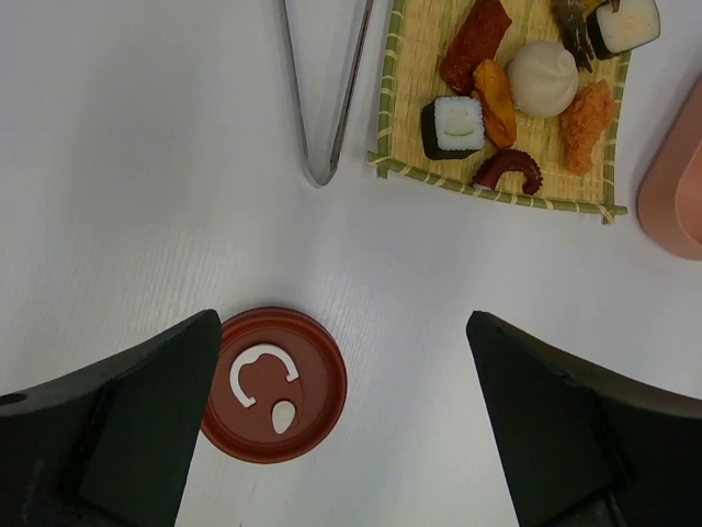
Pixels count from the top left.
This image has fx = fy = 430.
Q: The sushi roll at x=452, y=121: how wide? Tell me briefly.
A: I'd say 47 millimeters.
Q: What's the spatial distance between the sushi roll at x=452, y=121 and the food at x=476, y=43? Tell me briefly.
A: Looks like 67 millimeters.
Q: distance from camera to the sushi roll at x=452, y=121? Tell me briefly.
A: It's roughly 313 millimeters from the lens.
